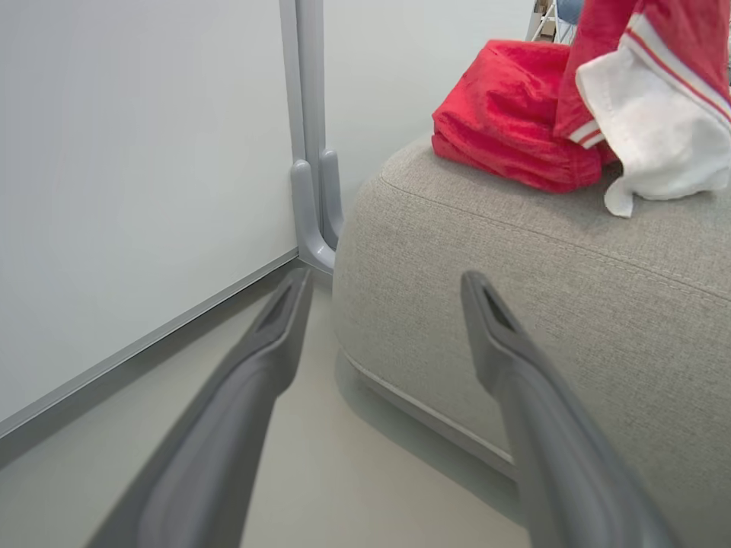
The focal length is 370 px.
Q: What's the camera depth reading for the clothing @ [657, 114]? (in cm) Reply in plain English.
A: The camera is 22.7 centimeters from the clothing @ [657, 114].
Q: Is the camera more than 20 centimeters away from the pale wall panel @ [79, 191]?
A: yes
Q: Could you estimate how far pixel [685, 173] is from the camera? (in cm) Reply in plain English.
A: That's 24.6 centimeters.
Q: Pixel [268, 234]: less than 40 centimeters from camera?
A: no
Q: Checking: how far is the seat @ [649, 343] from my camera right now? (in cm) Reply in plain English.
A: Somewhere near 23.4 centimeters.
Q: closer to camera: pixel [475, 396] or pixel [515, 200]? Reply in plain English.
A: It's pixel [515, 200].
